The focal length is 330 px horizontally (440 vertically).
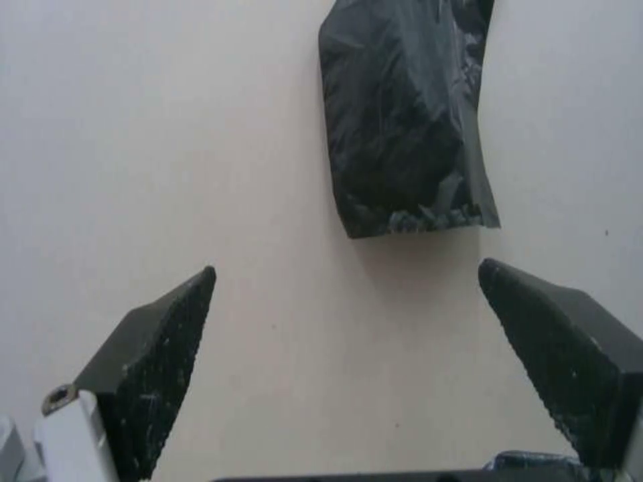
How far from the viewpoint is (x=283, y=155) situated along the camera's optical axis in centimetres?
47.3

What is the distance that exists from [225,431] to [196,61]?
0.443 m

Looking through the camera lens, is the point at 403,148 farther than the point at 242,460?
No

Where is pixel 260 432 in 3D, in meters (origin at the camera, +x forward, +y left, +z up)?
(0.562, 0.103, -0.243)

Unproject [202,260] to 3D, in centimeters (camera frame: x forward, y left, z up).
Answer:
(48.4, 17.5, -1.7)

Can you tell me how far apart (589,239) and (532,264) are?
10.5 cm

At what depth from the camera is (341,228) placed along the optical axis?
522 millimetres

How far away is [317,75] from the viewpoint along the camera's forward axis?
461 millimetres

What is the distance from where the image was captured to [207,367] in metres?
0.544

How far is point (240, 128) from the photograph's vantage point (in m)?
0.455

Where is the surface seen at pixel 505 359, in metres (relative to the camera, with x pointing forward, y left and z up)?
(0.577, -0.329, -0.153)

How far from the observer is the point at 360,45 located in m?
0.438

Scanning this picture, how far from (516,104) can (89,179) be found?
2.119 ft

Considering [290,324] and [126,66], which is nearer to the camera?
[126,66]

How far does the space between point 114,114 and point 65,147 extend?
7.9 centimetres

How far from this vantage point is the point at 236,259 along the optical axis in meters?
0.502

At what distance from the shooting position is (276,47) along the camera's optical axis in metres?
0.442

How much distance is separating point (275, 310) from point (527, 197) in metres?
0.445

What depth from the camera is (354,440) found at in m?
0.574

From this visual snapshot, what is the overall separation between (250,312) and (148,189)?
206 mm
